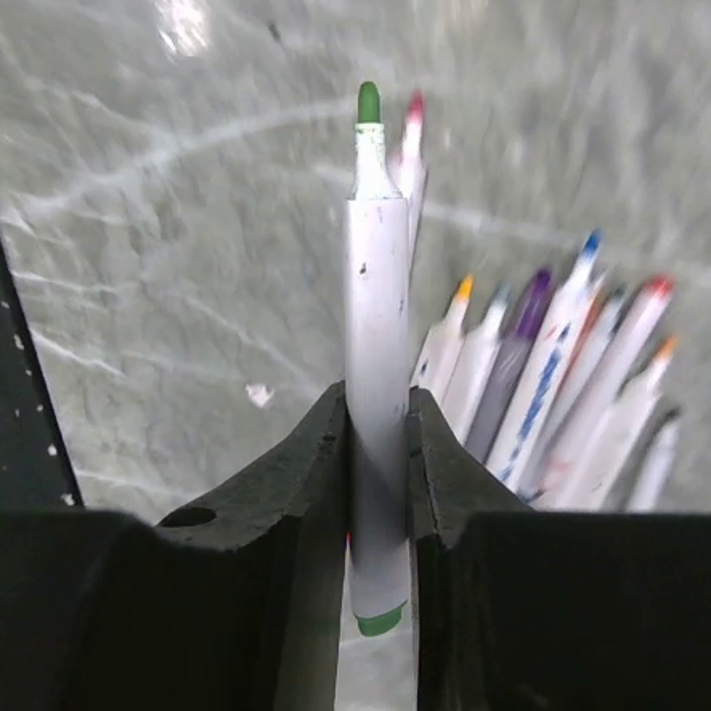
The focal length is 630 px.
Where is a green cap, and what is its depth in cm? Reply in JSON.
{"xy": [374, 626], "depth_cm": 13.3}
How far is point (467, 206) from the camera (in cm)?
20.8
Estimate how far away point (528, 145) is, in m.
0.203
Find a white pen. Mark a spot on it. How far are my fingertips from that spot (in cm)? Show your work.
Where the fingertips would meet: pixel (379, 401), depth ≈ 14.9 cm
White pen: pixel (377, 254), depth ≈ 11.3 cm
Forward = object depth - fingertip depth = 11.3 - 14.9 = -3.6 cm
Right of the fingertips ≈ 0.1 cm
Down from the fingertips ≈ -3.1 cm
Straight-line distance = √(forward² + right² + down²) = √((-3.6)² + 0.1² + (-3.1)²) = 4.8 cm
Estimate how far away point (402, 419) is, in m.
0.125
